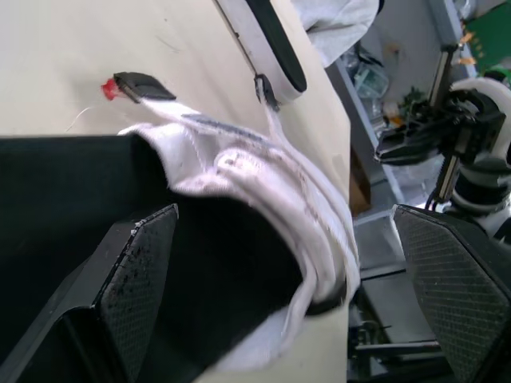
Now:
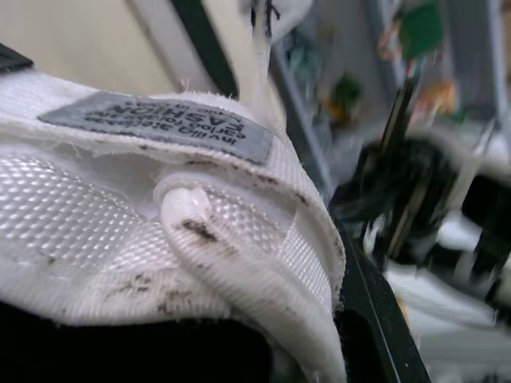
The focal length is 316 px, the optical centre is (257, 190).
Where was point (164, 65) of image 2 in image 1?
[248, 64]
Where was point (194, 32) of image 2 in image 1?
[271, 38]
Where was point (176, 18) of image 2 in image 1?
[258, 28]
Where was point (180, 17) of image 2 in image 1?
[261, 27]
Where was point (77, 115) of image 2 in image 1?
moved
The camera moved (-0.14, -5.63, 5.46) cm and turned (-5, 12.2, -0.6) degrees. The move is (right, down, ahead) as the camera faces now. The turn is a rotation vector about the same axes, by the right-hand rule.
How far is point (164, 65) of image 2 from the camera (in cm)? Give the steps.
Same point in image 1: (248, 64)
Lens distortion: small
Corrected for the turn = (248, 64) rotated by (5, -12.2, 0.6) degrees = (179, 26)
Disparity in y = 26 - 65 = -39 px
Pixels from centre = 26 - 190 = -164 px
Depth = (focal length * move down - pixels from centre * move ahead) / disparity = (316 * (-5.63) - (-164) * 5.46) / (-39) = (-1779.08 - (-895.44)) / (-39) = -883.64 / (-39) = 22.7 cm
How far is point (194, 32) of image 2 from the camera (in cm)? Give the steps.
Same point in image 1: (271, 38)
Lens distortion: small
Corrected for the turn = (271, 38) rotated by (5, -12.2, 0.6) degrees = (204, 0)
Disparity in y = 0 - 32 = -32 px
Pixels from centre = 0 - 190 = -190 px
Depth = (focal length * move down - pixels from centre * move ahead) / disparity = (316 * (-5.63) - (-190) * 5.46) / (-32) = (-1779.08 - (-1037.4)) / (-32) = -741.68 / (-32) = 23.2 cm
